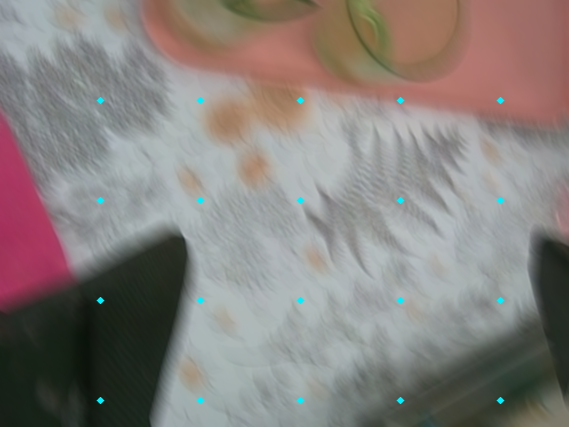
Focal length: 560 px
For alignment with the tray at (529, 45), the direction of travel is right.
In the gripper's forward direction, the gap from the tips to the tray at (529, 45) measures 338 mm.
